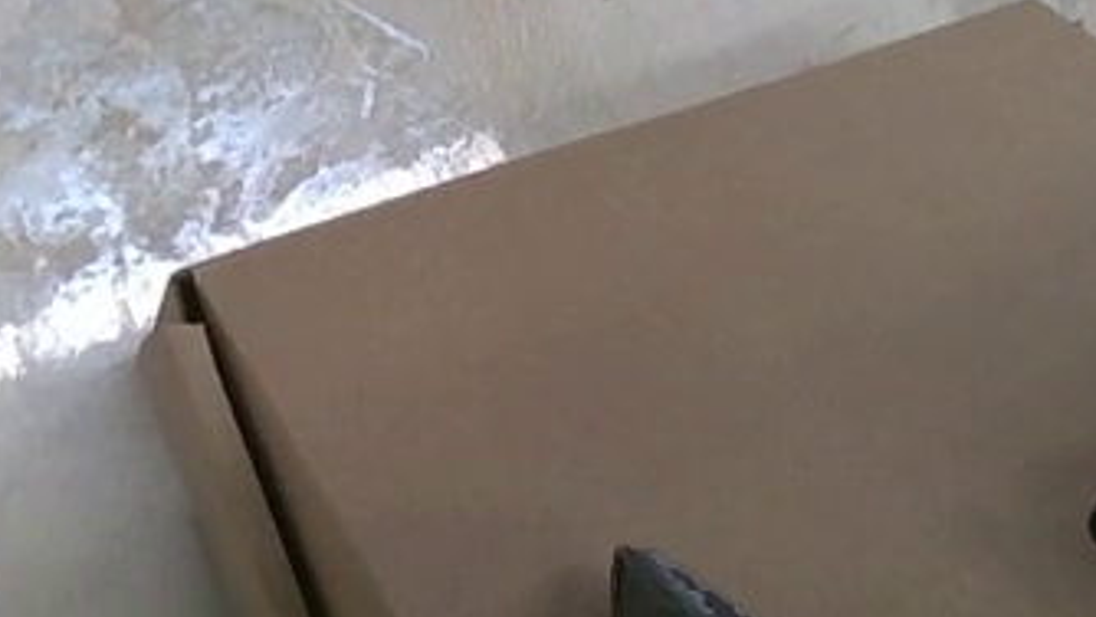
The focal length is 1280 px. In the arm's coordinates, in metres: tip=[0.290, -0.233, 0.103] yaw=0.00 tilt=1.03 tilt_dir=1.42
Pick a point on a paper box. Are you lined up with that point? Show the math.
Paper box: pixel (769, 319)
Going straight down, the gripper lands at: (210, 577)
Offset right in the image ≈ 0.072 m
Offset up in the image ≈ 0.036 m
Image right, in the arm's axes = (cos(yaw), sin(yaw)) = (cos(0.00), sin(0.00)) = (1.000, 0.000)
Image up, in the arm's axes = (-sin(yaw), cos(yaw)) = (0.000, 1.000)
Move = offset right * image right + offset up * image up = 0.072 * (1.000, 0.000) + 0.036 * (0.000, 1.000) = (0.072, 0.036) m
Goal = tip + move = (0.290, -0.233) + (0.072, 0.036) = (0.362, -0.197) m
Length of the move = sqrt(0.072^2 + 0.036^2) = 0.080 m
Lined up (within 0.02 m)? 0.080 >= 0.02, so no
